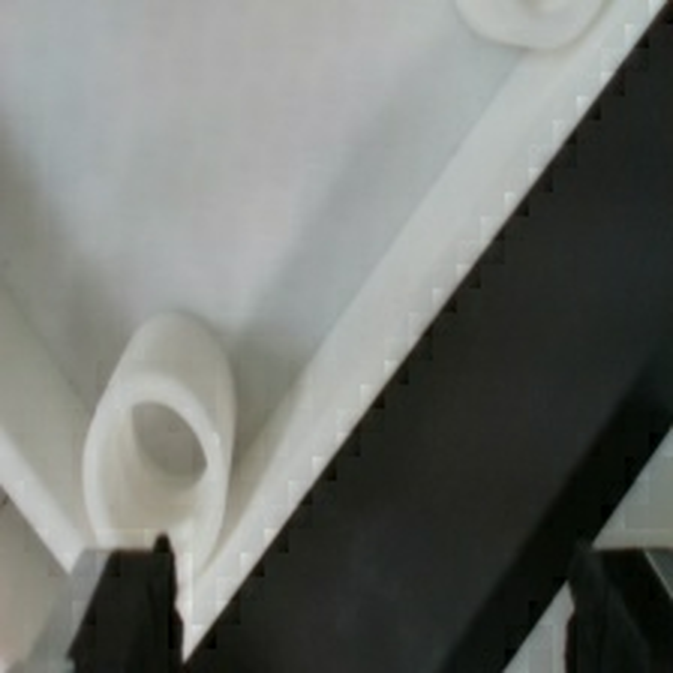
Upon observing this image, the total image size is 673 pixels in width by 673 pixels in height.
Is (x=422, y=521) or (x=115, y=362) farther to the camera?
(x=422, y=521)

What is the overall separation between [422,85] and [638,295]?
0.078 meters

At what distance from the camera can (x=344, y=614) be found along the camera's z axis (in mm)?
158

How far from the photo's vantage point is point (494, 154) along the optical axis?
0.121 metres

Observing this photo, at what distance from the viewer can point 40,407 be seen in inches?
4.87

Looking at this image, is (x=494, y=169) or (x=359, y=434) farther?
(x=359, y=434)

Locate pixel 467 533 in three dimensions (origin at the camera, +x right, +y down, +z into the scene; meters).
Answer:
(0.041, 0.037, 0.156)

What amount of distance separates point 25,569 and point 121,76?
0.086 m

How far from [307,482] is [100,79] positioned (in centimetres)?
7.7

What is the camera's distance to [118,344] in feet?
0.436

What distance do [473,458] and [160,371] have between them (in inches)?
3.72

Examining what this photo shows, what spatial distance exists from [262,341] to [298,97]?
40 millimetres

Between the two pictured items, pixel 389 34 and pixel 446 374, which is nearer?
pixel 389 34

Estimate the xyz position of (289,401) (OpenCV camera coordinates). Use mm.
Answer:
(-15, 11, 138)

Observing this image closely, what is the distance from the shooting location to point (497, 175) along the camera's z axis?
11.1 centimetres

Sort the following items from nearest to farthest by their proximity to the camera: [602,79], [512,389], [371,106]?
[602,79], [371,106], [512,389]

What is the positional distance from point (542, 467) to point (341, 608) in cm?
7.1

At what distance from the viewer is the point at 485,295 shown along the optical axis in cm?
14.0

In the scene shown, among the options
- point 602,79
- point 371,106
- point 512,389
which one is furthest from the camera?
point 512,389

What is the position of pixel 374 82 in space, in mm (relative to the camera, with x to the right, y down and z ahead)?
(9, -37, 126)

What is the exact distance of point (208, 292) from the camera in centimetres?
13.3

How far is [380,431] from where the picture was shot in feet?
0.479

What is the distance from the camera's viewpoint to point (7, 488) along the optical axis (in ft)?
0.374
